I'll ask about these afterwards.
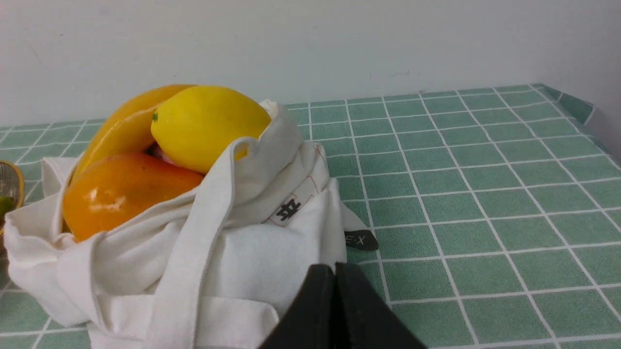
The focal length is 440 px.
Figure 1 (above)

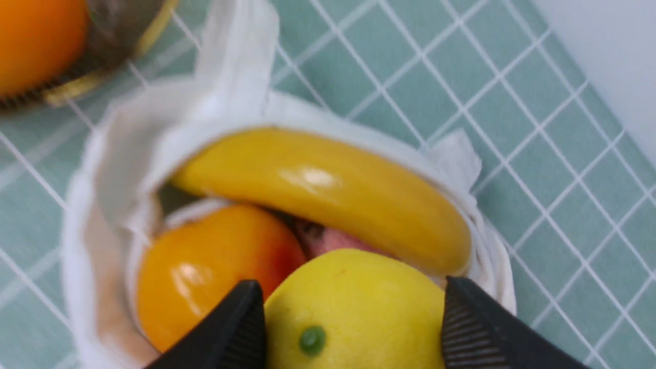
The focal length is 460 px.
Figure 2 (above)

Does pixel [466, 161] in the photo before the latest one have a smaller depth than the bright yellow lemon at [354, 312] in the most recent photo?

no

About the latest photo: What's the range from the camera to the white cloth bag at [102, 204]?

approximately 20.2 centimetres

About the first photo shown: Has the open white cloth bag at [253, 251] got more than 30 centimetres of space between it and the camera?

no

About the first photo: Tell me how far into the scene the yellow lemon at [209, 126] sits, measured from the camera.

approximately 26.7 centimetres

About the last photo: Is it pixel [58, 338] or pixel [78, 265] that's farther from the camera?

pixel [58, 338]

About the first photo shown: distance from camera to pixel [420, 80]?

approximately 55.1 centimetres

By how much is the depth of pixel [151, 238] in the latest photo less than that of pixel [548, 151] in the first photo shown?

21.7 centimetres

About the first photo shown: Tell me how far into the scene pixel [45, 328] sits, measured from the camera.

approximately 27.5 centimetres

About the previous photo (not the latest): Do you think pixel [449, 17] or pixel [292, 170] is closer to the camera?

pixel [292, 170]

